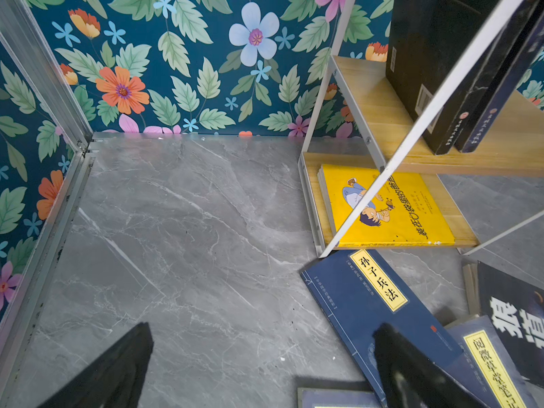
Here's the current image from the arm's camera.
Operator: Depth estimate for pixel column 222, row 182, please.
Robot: Around 44.0 centimeters.
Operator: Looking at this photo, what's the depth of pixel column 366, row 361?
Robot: Around 29.4 centimeters.
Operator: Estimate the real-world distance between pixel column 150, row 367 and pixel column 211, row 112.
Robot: Around 42.5 centimeters.
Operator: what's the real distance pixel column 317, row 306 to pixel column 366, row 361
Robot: Around 8.5 centimeters.
